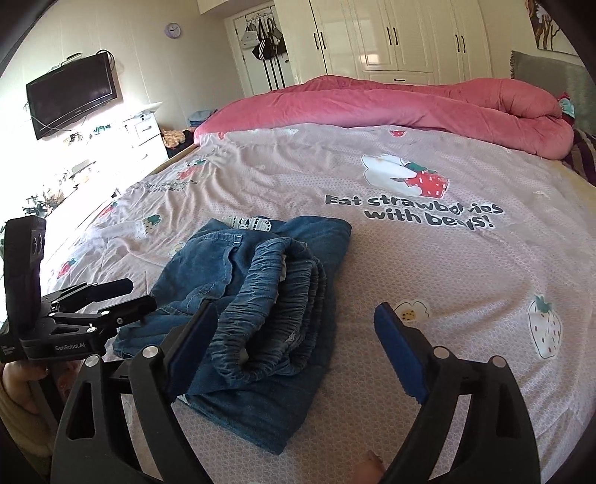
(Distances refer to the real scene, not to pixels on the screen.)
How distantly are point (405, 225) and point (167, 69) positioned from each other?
2.642 m

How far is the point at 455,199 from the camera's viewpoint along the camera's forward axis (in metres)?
0.255

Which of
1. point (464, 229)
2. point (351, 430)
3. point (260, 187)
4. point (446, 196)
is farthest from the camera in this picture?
point (260, 187)

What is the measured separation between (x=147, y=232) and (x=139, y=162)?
1358 millimetres

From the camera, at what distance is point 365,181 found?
0.330 m

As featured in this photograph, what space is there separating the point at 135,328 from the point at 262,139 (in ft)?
1.954

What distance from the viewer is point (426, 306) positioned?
16.2cm

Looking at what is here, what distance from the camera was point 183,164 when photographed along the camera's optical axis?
66.6cm

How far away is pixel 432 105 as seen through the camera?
45.4cm

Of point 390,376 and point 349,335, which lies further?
point 349,335

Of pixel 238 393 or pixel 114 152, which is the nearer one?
pixel 238 393

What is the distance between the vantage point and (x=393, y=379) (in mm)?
125

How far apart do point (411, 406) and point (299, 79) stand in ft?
9.414

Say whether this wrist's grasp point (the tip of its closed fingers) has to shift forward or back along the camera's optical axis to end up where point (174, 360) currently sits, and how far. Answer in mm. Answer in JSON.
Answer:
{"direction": "back", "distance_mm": 65}

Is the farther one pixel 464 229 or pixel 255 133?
pixel 255 133

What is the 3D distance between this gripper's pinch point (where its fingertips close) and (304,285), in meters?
0.019

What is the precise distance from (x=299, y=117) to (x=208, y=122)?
48.1 centimetres

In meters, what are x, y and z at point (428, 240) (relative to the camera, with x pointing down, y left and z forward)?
(-0.005, -0.142, 0.217)

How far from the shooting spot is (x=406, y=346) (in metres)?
0.073

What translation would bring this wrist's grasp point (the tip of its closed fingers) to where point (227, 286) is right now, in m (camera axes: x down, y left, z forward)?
(-0.005, 0.054, 0.039)

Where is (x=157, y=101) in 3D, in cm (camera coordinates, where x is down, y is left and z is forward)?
(-140.0, 134.1, 158.0)

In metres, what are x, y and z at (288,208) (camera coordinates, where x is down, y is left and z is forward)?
(-0.052, 0.011, 0.318)

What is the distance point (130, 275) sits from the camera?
27.9 centimetres

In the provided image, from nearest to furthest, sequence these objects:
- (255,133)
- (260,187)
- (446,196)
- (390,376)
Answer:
(390,376) < (446,196) < (260,187) < (255,133)

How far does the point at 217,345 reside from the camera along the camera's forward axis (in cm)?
10.7

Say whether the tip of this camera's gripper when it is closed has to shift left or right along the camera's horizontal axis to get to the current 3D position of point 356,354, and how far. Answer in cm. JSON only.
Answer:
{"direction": "right", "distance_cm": 4.2}

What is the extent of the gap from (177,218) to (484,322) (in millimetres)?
457
